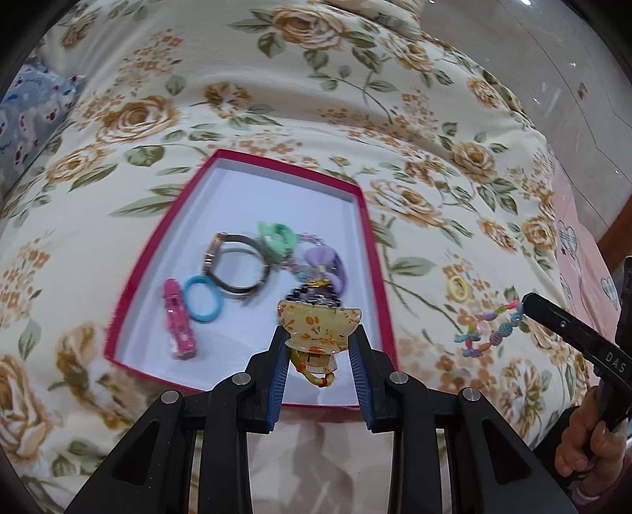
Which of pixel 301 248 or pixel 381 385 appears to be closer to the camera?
pixel 381 385

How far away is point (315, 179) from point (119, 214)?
0.853 ft

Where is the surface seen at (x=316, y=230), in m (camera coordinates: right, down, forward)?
(-0.004, -0.047, 0.282)

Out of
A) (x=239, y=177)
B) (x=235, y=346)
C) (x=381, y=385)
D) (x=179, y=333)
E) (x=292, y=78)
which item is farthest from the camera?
(x=292, y=78)

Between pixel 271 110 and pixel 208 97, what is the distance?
0.140 meters

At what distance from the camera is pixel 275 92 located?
1.297 ft

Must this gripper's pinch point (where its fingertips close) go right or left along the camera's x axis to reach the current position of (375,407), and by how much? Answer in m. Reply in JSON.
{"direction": "right", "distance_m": 0.018}

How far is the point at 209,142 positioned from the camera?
34.1 centimetres

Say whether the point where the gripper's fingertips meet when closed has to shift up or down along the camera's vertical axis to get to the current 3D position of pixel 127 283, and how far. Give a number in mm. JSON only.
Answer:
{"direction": "up", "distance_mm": 26}

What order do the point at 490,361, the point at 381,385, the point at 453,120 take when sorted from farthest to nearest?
the point at 453,120 → the point at 490,361 → the point at 381,385

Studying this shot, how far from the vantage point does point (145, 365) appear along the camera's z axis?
0.435 ft

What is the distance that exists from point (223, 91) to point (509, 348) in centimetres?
65.5

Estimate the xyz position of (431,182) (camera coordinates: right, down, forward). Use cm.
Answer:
(25.5, -20.1, 48.8)

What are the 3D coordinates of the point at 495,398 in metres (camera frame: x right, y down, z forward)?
(0.191, 0.139, 0.187)

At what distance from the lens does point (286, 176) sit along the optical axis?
0.316 m

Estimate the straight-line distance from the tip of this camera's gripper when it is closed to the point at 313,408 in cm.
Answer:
5.7

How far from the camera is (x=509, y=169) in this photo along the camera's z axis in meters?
0.552

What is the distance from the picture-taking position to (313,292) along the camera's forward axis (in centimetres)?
21.5

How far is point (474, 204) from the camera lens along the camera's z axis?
1.701ft

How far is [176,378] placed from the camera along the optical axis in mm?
138

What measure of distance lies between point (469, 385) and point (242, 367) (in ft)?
0.705

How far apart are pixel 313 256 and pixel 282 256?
29 millimetres

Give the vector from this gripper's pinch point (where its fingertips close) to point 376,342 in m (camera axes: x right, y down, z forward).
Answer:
(0.051, 0.029, 0.076)

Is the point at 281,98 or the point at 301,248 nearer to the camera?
the point at 301,248

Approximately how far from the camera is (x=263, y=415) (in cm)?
6.7

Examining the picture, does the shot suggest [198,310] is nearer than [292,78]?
Yes

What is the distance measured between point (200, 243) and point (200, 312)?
75mm
